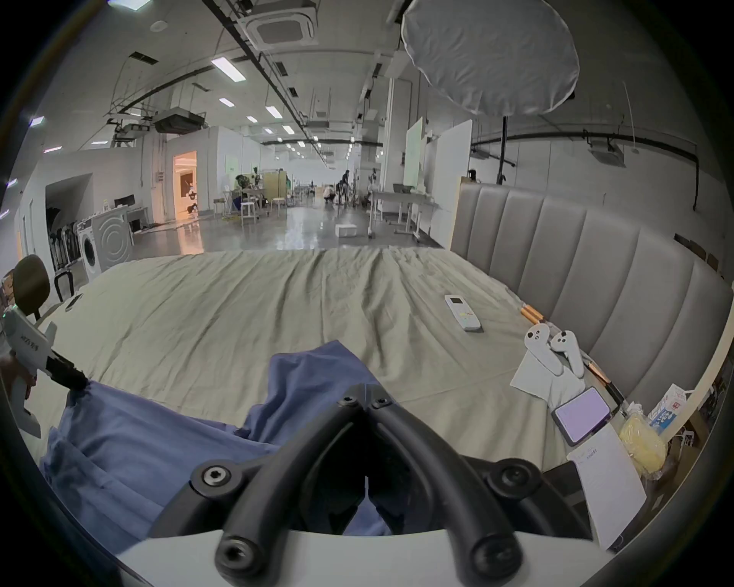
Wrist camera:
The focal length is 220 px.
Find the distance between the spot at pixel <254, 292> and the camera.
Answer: 52.6 cm.
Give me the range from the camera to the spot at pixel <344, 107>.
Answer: 556.9 cm.
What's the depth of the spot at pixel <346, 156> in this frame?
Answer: 606.8 cm.
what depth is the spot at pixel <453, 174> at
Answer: 242.4 cm.
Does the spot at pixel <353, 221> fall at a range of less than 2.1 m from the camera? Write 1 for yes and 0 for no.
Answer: 0
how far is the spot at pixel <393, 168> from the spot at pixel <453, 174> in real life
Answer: 313.4 cm.
